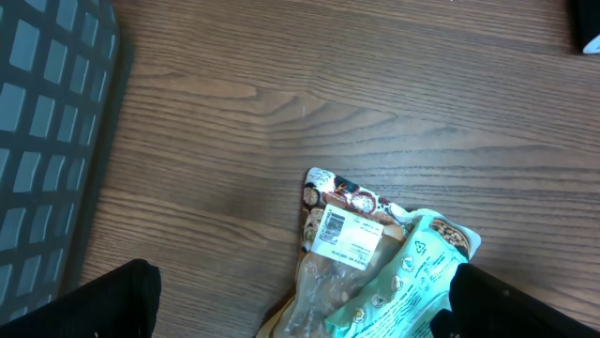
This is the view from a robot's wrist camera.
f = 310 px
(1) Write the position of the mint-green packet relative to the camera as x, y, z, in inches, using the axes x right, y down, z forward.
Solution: (2.7, 3.8, 8.6)
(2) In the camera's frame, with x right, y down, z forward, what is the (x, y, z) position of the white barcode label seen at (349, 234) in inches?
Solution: (1.5, 2.0, 9.5)
